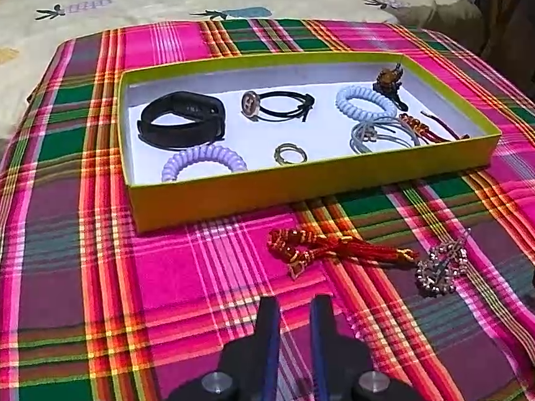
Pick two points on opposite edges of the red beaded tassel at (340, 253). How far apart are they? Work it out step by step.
Real size ≈ 8.2 cm
Endpoints: (271, 253), (416, 253)
Size in pixels = 416 − 271 = 145 px
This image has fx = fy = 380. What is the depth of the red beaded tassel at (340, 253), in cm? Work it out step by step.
Depth = focal length × real size / size in pixels = 380 × 8.2 / 145 = 21.5 cm
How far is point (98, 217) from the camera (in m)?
0.206
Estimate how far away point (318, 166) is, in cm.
21.8
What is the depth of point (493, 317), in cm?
19.0
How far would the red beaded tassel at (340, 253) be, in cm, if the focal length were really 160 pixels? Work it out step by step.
Depth = focal length × real size / size in pixels = 160 × 8.2 / 145 = 9.0 cm
